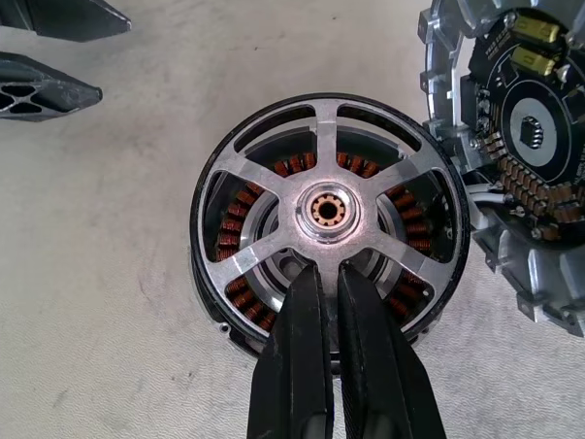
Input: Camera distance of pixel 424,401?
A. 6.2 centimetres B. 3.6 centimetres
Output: A.
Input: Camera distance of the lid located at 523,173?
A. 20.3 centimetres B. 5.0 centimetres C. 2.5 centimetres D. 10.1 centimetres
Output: D.
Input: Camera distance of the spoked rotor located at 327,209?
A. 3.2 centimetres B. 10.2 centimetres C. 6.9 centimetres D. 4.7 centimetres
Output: B.
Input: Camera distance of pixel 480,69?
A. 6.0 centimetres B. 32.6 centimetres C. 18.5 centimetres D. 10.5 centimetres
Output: D.
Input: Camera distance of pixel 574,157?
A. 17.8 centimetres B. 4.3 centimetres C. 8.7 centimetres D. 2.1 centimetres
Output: C.
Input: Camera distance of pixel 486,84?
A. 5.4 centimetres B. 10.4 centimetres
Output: B.
